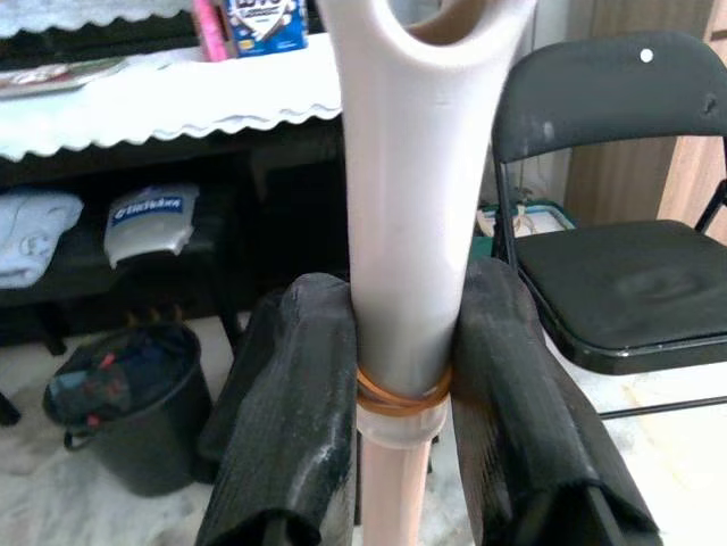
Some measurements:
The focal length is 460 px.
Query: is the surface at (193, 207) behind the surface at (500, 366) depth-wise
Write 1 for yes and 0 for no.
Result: 1
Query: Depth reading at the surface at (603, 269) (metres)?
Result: The surface at (603, 269) sits about 0.821 m away.
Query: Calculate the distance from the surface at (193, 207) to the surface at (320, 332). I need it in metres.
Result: ~0.991 m
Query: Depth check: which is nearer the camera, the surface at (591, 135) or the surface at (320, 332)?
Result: The surface at (320, 332) is nearer.
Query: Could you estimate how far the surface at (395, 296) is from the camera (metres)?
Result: 0.078 m.
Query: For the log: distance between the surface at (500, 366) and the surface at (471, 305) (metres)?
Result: Roughly 0.017 m.
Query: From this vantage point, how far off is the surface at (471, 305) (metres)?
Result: 0.084 m from the camera.
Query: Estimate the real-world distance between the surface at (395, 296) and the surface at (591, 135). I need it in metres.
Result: Close to 0.869 m.
